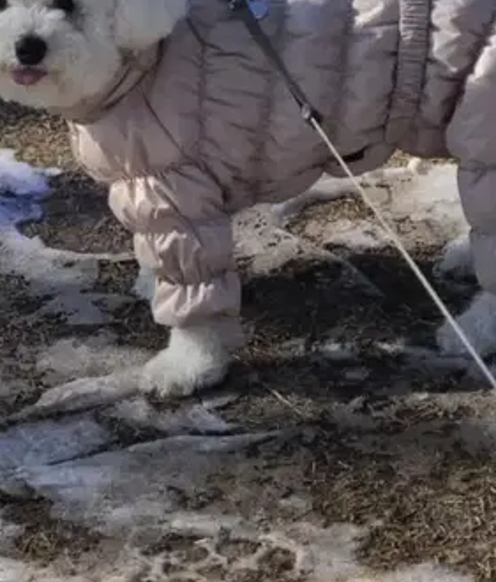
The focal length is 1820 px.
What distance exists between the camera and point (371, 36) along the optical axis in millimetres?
3271

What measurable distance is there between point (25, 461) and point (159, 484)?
0.25m

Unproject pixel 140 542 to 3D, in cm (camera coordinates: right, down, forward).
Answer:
(-18, 43, 310)

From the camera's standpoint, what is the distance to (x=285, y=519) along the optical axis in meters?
3.17

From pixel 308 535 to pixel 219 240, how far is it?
571 mm

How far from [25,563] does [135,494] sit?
0.88 ft

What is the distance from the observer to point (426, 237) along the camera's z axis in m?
4.02

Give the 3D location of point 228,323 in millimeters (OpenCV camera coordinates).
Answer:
(-37, 62, 3452)

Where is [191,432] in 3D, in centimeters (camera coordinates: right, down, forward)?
(-11, 26, 339)

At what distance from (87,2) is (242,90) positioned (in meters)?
0.36

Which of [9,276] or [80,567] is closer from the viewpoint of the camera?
[80,567]

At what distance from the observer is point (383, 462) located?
331 centimetres

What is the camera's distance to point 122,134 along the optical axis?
3.26 m

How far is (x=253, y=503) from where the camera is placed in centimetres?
321

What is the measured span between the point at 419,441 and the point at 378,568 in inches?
14.7

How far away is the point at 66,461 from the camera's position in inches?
130

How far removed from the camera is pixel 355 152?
3.38 metres

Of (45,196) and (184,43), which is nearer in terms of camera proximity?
(184,43)

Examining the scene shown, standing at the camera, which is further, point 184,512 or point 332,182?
point 332,182

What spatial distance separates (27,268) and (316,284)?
2.04 feet

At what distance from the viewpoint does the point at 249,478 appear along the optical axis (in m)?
3.27
